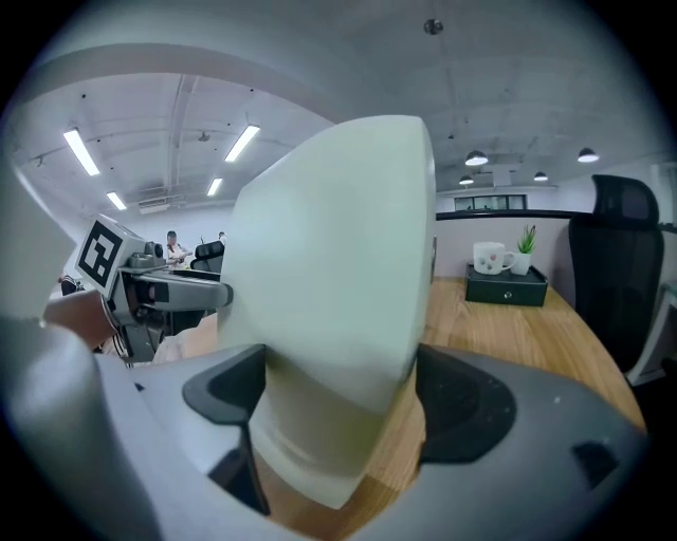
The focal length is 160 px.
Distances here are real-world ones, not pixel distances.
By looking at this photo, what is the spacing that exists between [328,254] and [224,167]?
5324mm

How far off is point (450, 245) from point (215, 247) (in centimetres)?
219.5

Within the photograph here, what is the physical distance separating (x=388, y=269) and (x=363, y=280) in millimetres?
11

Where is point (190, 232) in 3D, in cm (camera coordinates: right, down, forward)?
(-486.4, -112.9, 413.8)

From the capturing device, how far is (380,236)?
0.212ft

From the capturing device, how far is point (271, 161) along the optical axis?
375.9 centimetres

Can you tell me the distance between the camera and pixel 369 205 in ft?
0.226

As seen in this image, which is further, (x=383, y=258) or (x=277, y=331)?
(x=277, y=331)

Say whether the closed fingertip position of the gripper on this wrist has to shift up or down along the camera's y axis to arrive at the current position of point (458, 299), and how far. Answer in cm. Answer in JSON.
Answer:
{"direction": "down", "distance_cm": 4.7}

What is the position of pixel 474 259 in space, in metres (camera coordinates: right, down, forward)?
(0.440, -0.024, 0.423)

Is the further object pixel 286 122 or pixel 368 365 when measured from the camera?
pixel 286 122

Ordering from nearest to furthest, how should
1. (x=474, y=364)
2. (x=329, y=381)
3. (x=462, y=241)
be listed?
(x=474, y=364) → (x=329, y=381) → (x=462, y=241)

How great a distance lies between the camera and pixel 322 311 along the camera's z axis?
0.240ft

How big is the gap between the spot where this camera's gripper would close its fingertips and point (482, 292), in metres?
0.489

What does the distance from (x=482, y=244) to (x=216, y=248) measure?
89.50 inches

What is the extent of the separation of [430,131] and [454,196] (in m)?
3.042

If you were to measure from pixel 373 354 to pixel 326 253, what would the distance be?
0.050 m

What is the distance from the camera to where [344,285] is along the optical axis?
6.9cm

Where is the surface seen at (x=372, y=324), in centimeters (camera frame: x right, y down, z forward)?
(1.4, 2.3, 6.1)

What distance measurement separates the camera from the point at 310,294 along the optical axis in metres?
0.078

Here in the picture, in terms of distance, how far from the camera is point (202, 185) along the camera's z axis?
377.8cm

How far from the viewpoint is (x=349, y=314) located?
2.63 inches

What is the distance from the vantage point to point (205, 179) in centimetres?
357.8

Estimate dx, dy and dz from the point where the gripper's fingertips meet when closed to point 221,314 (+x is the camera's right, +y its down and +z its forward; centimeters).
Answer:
(-10.2, -0.8, 2.2)

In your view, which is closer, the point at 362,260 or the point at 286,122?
the point at 362,260

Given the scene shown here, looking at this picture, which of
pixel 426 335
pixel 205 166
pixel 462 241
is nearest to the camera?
pixel 426 335

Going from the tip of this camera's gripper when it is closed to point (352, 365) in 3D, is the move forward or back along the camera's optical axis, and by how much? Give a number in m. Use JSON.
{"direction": "back", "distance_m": 0.042}
